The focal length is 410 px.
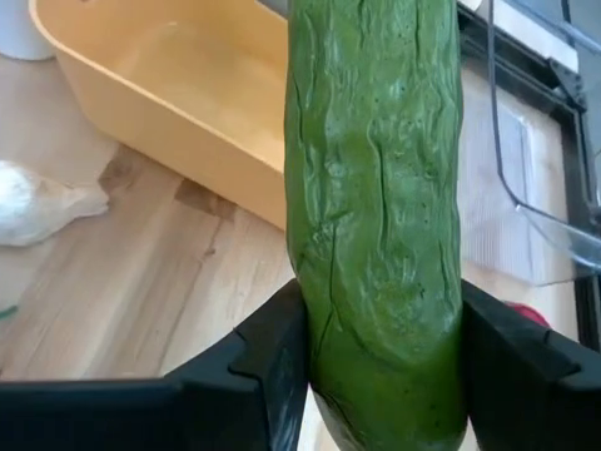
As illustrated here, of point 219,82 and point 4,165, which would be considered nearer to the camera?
point 4,165

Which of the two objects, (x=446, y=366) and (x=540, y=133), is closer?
(x=446, y=366)

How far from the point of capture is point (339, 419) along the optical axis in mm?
87

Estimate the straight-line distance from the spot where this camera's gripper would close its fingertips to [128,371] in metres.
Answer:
0.171

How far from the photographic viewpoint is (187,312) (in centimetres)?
24.5

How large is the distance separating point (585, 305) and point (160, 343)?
36.6 centimetres

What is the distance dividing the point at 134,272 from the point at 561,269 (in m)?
0.312

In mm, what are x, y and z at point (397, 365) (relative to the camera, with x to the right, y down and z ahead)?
(20, 28, 81)

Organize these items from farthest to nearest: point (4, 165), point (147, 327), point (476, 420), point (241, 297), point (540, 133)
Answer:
1. point (540, 133)
2. point (241, 297)
3. point (147, 327)
4. point (4, 165)
5. point (476, 420)

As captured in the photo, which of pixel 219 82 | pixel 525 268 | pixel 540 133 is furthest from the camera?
pixel 540 133

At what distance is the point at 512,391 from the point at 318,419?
0.200 meters

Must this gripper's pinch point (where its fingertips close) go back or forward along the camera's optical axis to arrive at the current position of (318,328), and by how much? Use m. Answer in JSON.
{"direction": "back", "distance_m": 0.020}

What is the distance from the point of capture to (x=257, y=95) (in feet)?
1.054

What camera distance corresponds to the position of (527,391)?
62mm

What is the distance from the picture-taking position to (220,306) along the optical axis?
25.2cm

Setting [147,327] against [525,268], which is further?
[525,268]

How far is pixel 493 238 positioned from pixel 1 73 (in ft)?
1.251

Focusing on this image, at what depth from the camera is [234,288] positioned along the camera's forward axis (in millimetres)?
259

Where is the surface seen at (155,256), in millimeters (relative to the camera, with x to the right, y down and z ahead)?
(-86, 18, 252)

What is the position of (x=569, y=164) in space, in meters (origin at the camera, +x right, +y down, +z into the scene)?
(0.311, -0.071, 0.438)

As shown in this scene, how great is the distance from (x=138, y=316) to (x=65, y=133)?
12.4cm

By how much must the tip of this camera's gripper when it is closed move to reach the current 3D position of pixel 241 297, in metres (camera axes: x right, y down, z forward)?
(-0.058, 0.026, 0.151)

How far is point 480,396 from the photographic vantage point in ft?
0.260

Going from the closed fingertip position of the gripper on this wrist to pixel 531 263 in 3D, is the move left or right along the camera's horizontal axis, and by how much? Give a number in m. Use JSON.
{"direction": "right", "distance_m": 0.191}

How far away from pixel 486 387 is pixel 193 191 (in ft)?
0.766

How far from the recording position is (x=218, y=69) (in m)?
0.317

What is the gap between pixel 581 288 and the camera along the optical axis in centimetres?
36.2
